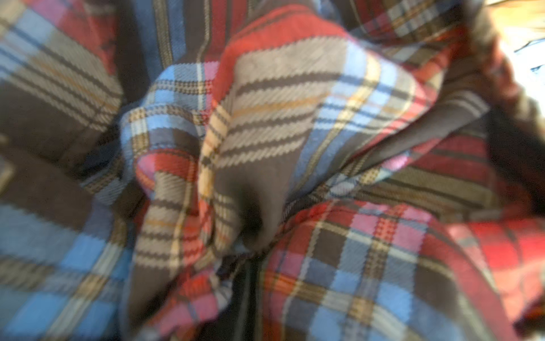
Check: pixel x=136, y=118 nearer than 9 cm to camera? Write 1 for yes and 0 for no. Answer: 1
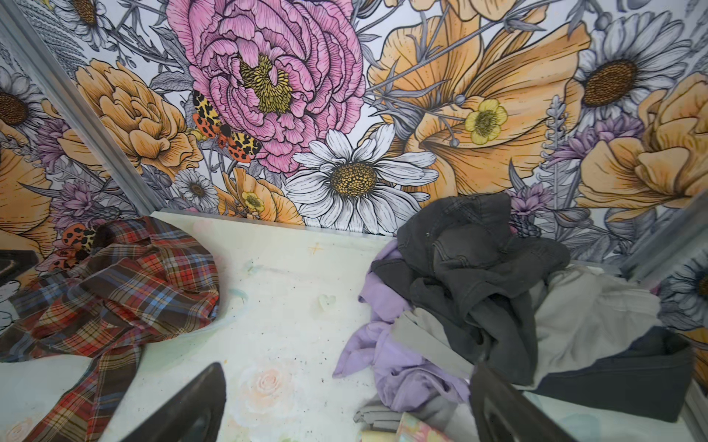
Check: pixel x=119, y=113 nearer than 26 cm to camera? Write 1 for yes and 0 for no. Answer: 0
